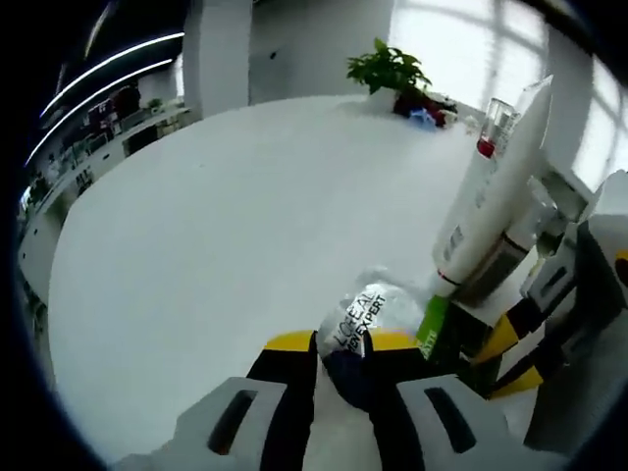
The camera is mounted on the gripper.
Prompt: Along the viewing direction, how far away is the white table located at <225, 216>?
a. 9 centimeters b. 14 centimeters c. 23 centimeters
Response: c

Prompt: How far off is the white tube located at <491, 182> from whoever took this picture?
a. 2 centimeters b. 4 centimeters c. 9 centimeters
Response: c

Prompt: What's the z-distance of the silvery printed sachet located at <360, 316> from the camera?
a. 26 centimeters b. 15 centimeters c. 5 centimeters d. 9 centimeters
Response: b

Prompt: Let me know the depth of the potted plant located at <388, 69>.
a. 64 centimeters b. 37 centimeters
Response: a

